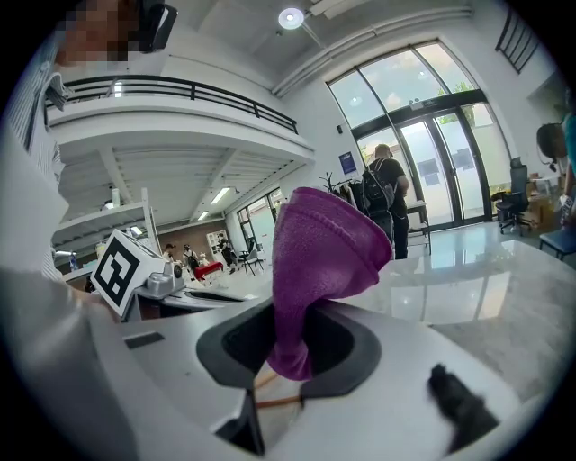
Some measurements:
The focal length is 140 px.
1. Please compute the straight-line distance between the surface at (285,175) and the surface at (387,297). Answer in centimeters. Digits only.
407.6
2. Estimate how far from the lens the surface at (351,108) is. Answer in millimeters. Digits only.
2613
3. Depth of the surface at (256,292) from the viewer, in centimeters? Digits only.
61.3
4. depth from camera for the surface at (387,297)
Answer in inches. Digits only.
12.7
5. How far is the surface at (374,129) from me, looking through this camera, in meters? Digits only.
2.438
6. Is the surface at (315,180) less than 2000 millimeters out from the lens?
No
